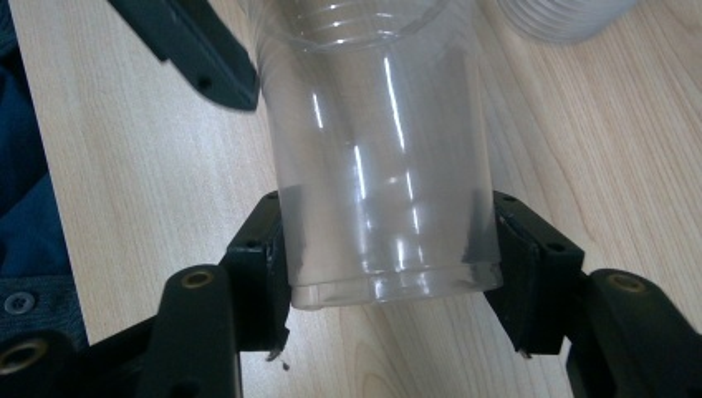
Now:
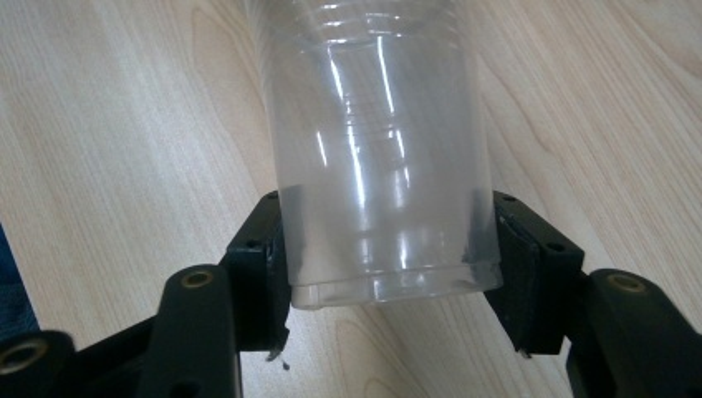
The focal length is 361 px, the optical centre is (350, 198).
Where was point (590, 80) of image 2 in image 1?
[647, 176]
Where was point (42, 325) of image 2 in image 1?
[89, 333]
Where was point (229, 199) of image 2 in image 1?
hidden
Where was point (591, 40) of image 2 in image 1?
[656, 136]
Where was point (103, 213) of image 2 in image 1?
[158, 234]
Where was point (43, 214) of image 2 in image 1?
[102, 227]
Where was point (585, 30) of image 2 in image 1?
[651, 125]
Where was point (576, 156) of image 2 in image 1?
[621, 250]
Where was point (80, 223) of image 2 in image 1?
[135, 240]
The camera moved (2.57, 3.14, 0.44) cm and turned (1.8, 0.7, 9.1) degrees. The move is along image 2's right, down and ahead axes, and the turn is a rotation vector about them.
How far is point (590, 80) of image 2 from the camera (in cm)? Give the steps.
In image 1: (647, 176)
Lens distortion: small
Corrected for the turn = (647, 176) rotated by (-1.8, -0.7, -9.1) degrees = (632, 142)
Disparity in y = 142 - 80 = 62 px
Pixels from centre = 142 - 198 = -56 px
Depth = (focal length * move down - pixels from centre * move ahead) / disparity = (361 * 3.14 - (-56) * 0.44) / 62 = (1133.54 - (-24.64)) / 62 = 1158.18 / 62 = 18.7 cm
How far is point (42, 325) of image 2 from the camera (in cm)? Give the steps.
In image 1: (89, 333)
Lens distortion: small
Corrected for the turn = (89, 333) rotated by (-1.8, -0.7, -9.1) degrees = (105, 388)
Disparity in x = 105 - 42 = 63 px
Pixels from centre = 105 - 350 = -245 px
Depth = (focal length * move right - pixels from centre * move ahead) / disparity = (361 * 2.57 - (-245) * 0.44) / 63 = (927.77 - (-107.8)) / 63 = 1035.57 / 63 = 16.4 cm
